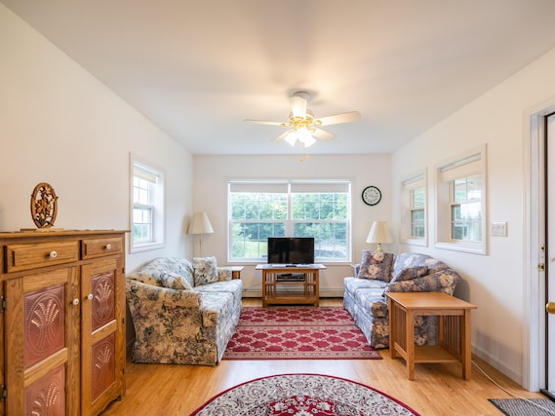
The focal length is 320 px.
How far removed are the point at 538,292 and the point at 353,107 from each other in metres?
2.29

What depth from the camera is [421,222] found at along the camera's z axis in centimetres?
464

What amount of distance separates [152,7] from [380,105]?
7.62 ft

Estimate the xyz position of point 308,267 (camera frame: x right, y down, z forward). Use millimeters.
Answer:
(493, 937, 4980)

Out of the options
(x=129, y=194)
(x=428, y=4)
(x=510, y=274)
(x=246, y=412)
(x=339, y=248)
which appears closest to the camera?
(x=428, y=4)

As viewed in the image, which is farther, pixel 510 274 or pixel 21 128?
pixel 510 274

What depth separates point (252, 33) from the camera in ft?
6.69

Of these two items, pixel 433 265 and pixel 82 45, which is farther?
pixel 433 265

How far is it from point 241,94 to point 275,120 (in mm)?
833

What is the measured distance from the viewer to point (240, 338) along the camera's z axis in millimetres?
3590

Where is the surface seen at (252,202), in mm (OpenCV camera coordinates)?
(-463, -107, 5825)

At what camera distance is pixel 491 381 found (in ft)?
8.41

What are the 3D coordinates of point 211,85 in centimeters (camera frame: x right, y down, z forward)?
(-58, -108, 281)

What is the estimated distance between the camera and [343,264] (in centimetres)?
559

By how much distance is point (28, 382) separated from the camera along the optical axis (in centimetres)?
149

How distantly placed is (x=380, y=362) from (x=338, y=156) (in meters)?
3.60

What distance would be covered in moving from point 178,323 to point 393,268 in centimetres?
308

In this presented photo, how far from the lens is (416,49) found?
2.19 metres

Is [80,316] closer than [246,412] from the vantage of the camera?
Yes

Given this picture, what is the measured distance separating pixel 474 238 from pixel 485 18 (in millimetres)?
2254

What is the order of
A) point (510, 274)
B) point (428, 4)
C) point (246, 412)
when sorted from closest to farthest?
point (428, 4), point (246, 412), point (510, 274)

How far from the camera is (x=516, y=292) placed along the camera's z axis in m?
2.55

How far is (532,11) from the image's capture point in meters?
1.80
